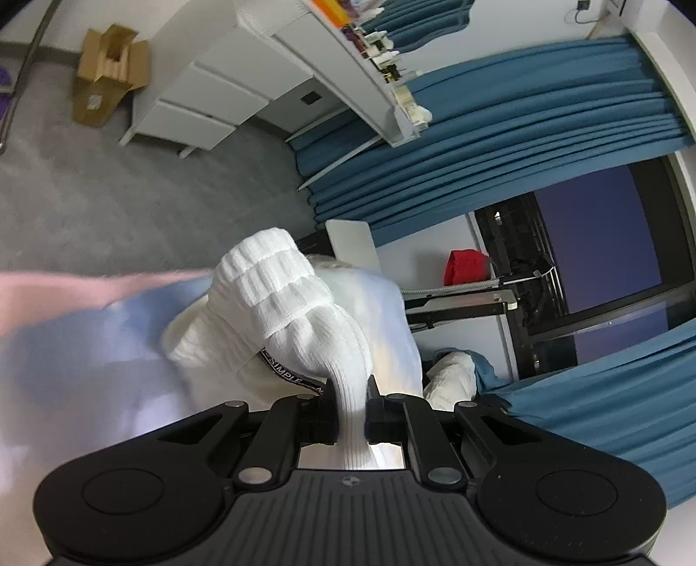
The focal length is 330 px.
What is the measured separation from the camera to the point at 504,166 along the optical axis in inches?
61.22

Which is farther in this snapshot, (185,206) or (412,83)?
(412,83)

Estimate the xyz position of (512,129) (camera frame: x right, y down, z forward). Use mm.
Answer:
(922, -970, 1510)

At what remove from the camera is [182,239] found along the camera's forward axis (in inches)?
40.96

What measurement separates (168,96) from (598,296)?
2303mm

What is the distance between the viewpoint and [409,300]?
1463mm

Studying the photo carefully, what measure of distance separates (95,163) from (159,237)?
365 millimetres

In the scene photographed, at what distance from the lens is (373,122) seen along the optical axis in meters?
1.31

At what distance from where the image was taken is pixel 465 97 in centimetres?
156.9

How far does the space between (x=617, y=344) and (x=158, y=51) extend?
267.2 centimetres

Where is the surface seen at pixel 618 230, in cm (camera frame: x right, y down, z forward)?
(165.1, -42.0, 146.5)

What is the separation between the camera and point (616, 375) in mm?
1286

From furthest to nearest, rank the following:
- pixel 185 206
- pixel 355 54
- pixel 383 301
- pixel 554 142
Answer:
pixel 554 142 > pixel 185 206 > pixel 355 54 > pixel 383 301

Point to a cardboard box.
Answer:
(109, 74)

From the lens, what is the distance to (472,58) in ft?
4.88

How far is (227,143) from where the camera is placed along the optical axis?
4.513 ft

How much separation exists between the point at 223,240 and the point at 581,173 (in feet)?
6.05

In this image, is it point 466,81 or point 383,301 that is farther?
point 466,81
